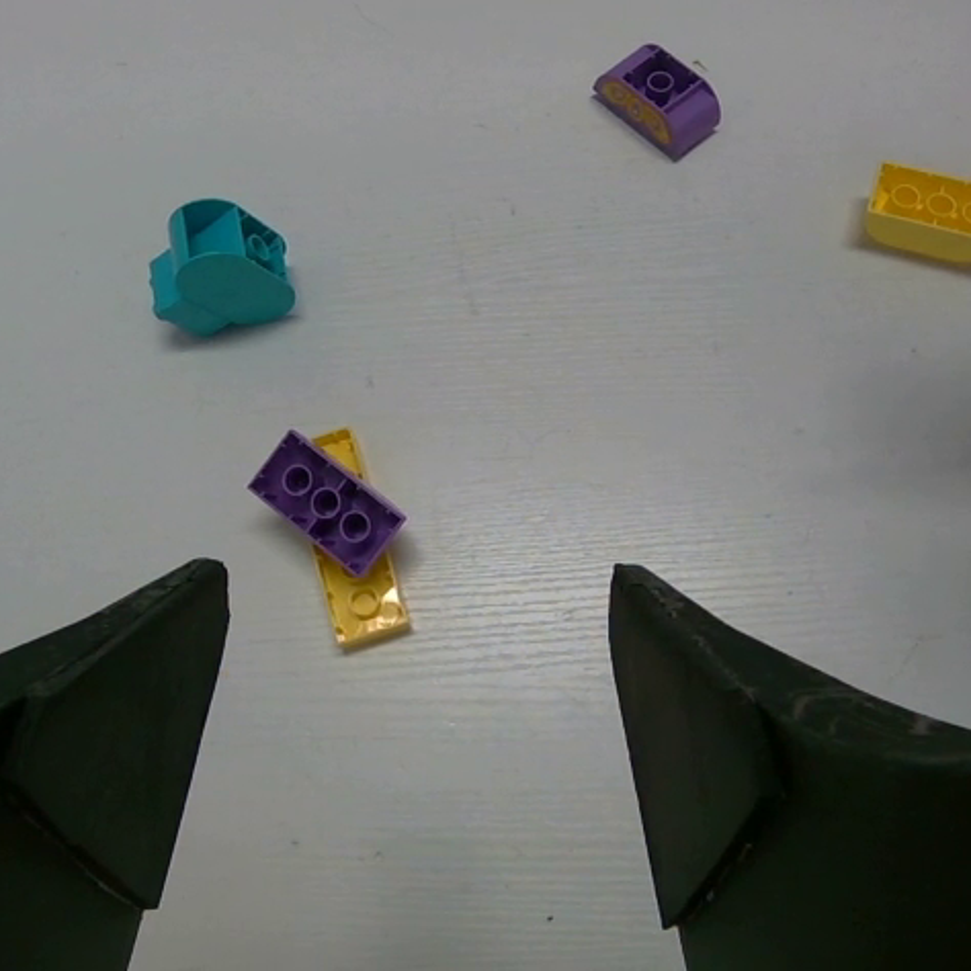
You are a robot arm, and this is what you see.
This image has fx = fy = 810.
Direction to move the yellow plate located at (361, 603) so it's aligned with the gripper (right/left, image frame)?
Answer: right
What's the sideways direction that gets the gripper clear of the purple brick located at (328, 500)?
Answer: right
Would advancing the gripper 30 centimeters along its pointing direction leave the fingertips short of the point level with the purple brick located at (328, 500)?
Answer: No.
